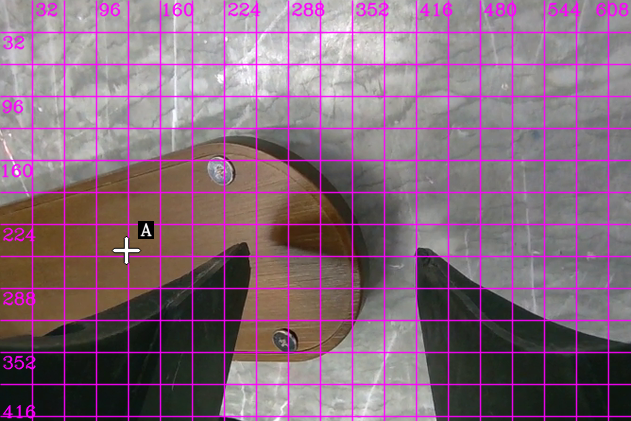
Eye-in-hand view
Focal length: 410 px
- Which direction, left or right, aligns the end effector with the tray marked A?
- left
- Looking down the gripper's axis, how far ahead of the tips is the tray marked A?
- about 0.025 m
